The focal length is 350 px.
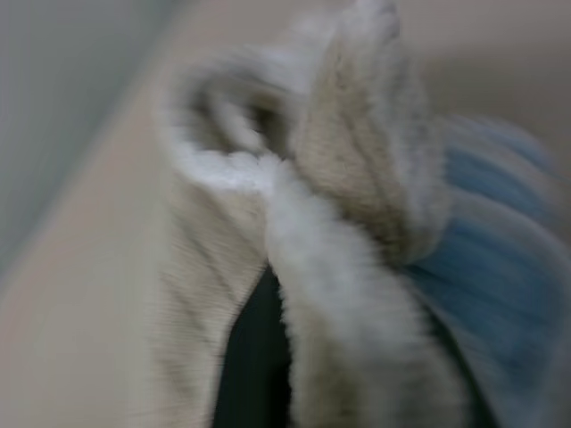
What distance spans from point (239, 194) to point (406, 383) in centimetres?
6.4

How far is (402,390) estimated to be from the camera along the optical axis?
2.53 inches

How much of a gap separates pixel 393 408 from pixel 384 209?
36 millimetres

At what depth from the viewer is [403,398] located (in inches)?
2.49

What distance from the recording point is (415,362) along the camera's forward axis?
2.77 inches

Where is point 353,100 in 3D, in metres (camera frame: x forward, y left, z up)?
(0.059, -0.012, 0.019)

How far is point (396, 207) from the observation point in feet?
0.202

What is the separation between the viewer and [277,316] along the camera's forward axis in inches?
2.50

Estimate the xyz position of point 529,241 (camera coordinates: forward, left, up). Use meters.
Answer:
(0.110, -0.079, -0.009)

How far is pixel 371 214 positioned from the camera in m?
0.064

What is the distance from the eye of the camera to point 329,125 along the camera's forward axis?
0.200ft

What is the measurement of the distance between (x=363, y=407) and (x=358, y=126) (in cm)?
4.9

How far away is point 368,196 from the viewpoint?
62 millimetres

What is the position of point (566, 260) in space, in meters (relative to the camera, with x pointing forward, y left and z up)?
(0.121, -0.099, -0.016)

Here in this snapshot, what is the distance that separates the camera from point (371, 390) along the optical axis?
0.063 metres
